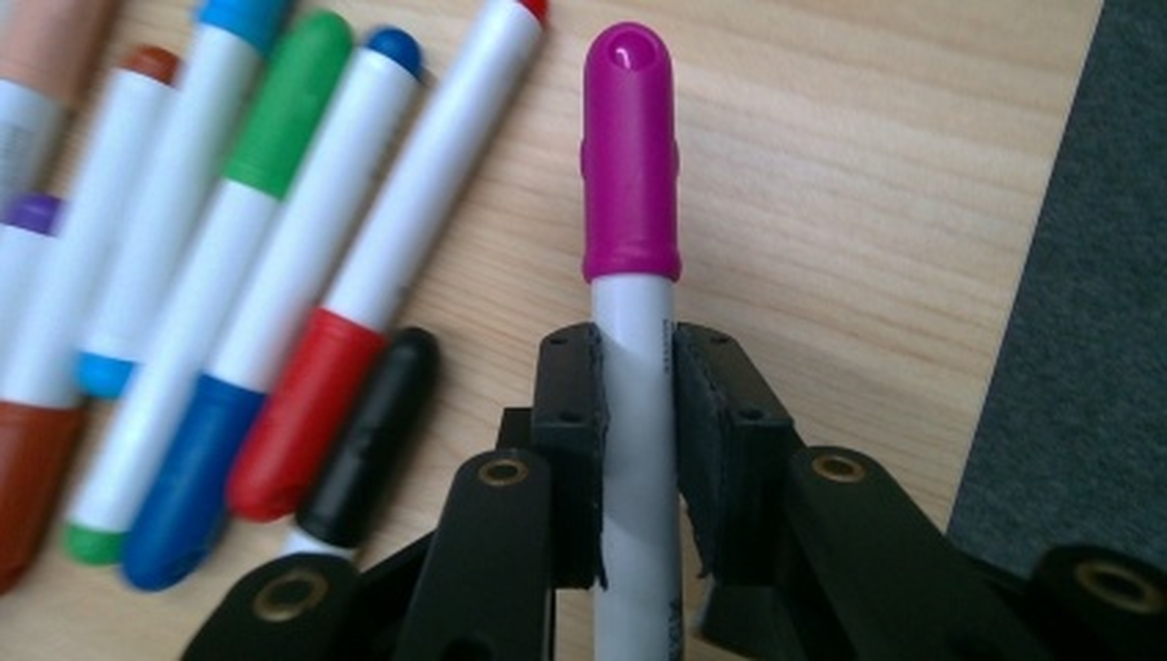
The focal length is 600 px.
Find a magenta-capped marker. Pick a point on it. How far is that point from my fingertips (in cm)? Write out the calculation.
Where the fingertips would meet: pixel (629, 365), depth ≈ 11.2 cm
Magenta-capped marker: pixel (631, 136), depth ≈ 9.2 cm
Forward = object depth - fingertip depth = 9.2 - 11.2 = -2.0 cm
Right of the fingertips ≈ -0.1 cm
Down from the fingertips ≈ -3.6 cm
Total distance = √(forward² + right² + down²) = √((-2.0)² + (-0.1)² + (-3.6)²) = 4.1 cm
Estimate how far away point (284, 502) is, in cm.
12.6
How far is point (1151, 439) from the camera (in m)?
0.717
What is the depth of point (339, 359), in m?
0.127
